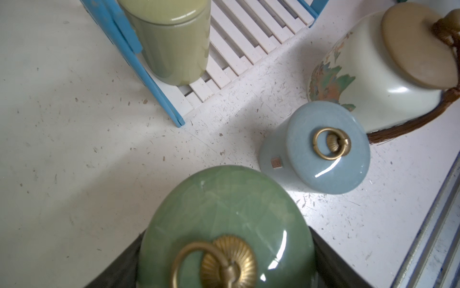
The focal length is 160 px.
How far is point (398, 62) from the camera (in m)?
0.15
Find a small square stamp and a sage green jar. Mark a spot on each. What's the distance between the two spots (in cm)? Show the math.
Small square stamp: pixel (276, 163), depth ≈ 16.0 cm
Sage green jar: pixel (224, 211), depth ≈ 6.6 cm
Gap in the image plane ≈ 5.0 cm
Depth gap = 16.0 − 6.6 = 9.4 cm
Straight-line distance = √(gap in the image plane² + depth gap²) = √(5.0² + 9.4²) = 10.6 cm
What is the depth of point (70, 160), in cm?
18.5
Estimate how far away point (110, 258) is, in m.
0.17
